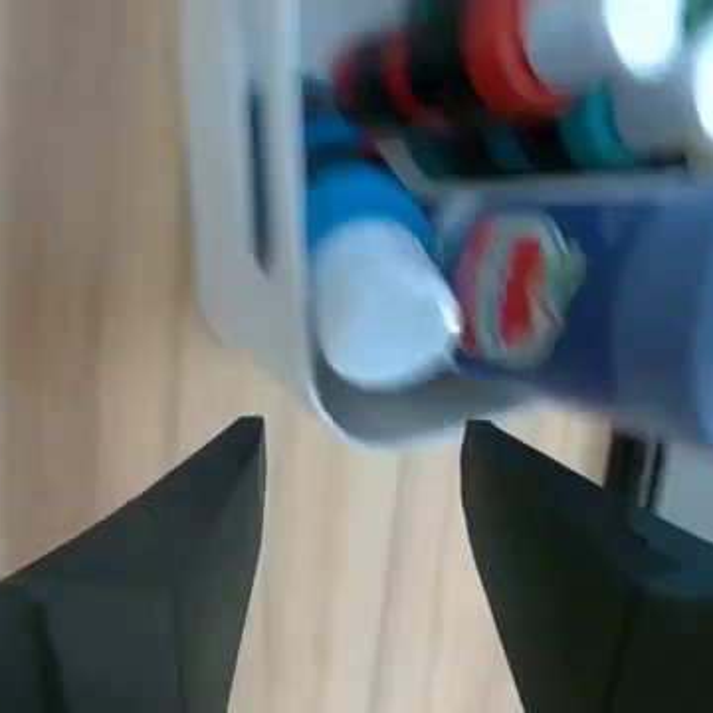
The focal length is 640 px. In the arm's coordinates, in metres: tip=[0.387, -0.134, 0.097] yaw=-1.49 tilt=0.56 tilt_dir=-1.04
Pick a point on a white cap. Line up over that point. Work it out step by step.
White cap: pixel (385, 305)
Where the gripper would land: (175, 381)
Gap right in the picture ≈ 0.010 m
Gap up in the picture ≈ 0.027 m
Picture right, in the arm's axes = (cos(yaw), sin(yaw)) = (cos(-1.49), sin(-1.49)) = (0.081, -0.997)
Picture up, in the arm's axes = (-sin(yaw), cos(yaw)) = (0.997, 0.081)
Move = gap right × picture right + gap up × picture up = 0.010 × (0.081, -0.997) + 0.027 × (0.997, 0.081) = (0.028, -0.008) m
Target = tip + move = (0.387, -0.134) + (0.028, -0.008) = (0.415, -0.142) m
Length of the move = √(0.028² + (-0.008)²) = 0.029 m
Lined up to begin with (within 0.02 m)? 0.029 ≥ 0.02, so no
